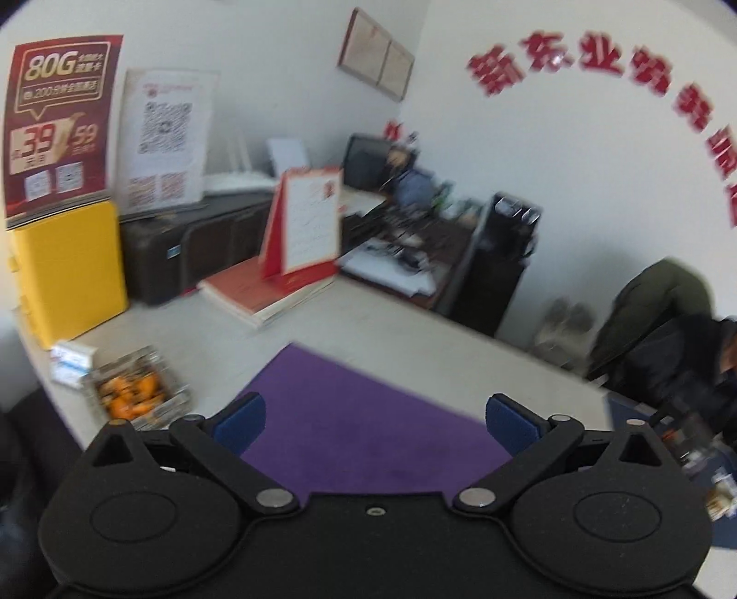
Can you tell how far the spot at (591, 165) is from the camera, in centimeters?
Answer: About 164.3 cm
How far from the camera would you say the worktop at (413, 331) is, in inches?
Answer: About 29.9 in
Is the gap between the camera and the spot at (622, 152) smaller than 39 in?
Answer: Nope
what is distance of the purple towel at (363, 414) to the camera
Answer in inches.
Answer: About 20.4 in
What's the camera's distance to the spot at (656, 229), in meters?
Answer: About 1.567 m
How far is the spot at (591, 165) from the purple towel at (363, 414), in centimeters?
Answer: About 203.8 cm
